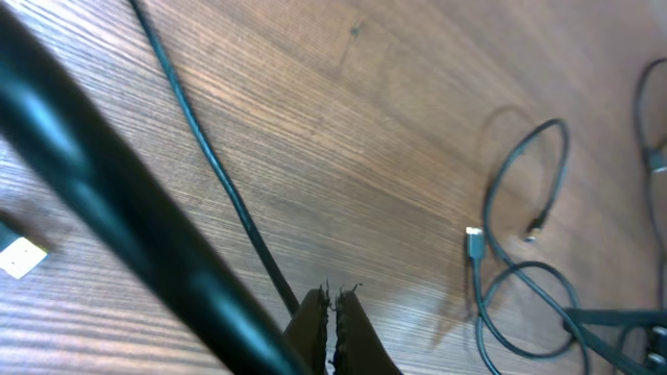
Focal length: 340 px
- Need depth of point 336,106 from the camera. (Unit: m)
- about 0.228 m
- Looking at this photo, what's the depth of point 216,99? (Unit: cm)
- about 18.9 cm
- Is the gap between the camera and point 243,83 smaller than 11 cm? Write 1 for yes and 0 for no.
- 0
